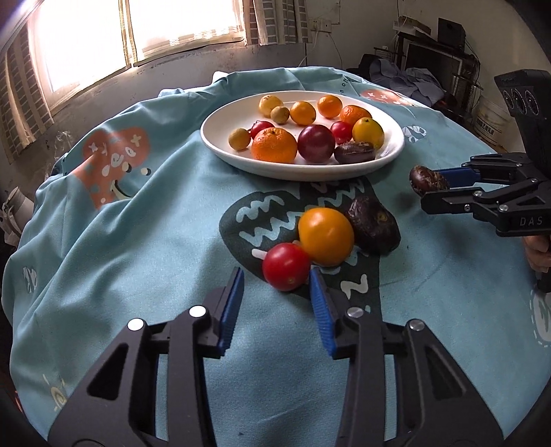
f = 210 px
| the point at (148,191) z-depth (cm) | 18.1 |
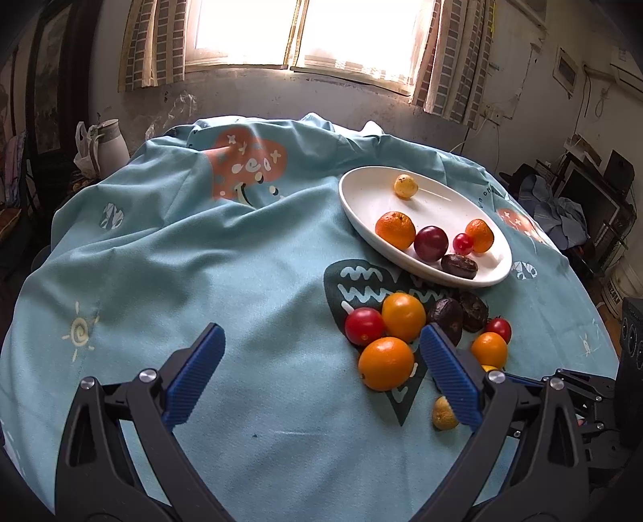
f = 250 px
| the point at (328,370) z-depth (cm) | 16.1 |
